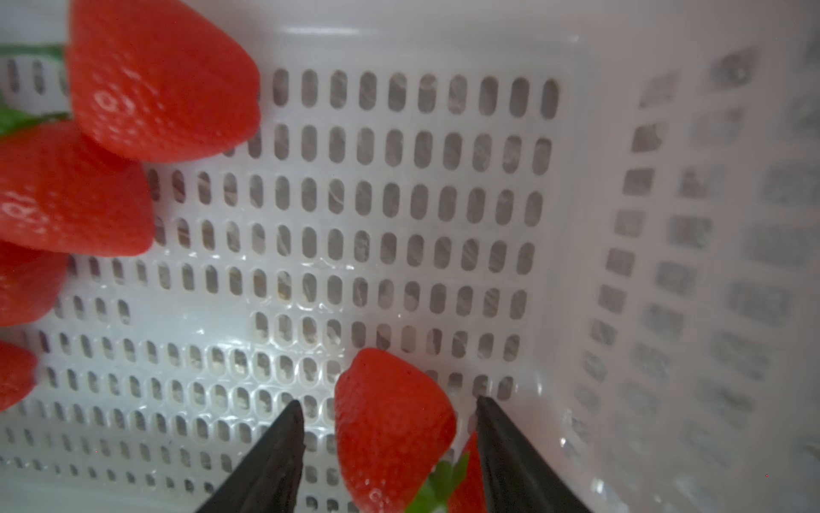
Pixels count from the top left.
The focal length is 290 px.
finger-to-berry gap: 21 mm
